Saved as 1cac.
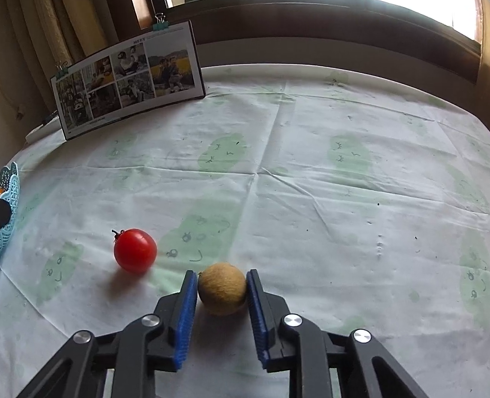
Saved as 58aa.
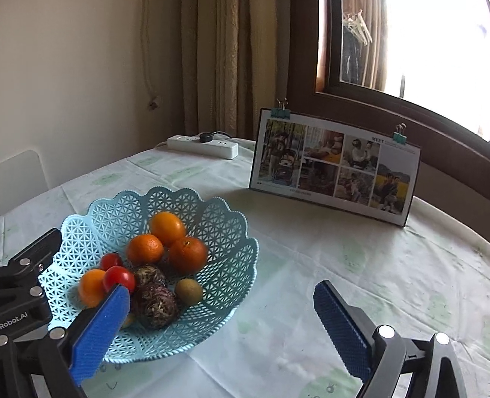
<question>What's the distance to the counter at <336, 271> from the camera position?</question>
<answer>I'd estimate 24.9cm.</answer>
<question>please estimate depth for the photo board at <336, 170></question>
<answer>About 36.0cm.</answer>
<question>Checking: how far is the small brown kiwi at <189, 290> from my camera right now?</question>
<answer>18.2cm from the camera.</answer>
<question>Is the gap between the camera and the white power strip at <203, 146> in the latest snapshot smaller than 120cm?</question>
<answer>Yep.</answer>
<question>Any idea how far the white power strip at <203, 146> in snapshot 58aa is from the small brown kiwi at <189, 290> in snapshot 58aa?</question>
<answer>Approximately 41.2cm.</answer>
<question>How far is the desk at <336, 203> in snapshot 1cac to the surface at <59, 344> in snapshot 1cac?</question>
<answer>Somewhere around 22.9cm.</answer>
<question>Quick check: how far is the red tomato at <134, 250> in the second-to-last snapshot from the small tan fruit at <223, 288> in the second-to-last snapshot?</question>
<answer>Close to 6.4cm.</answer>
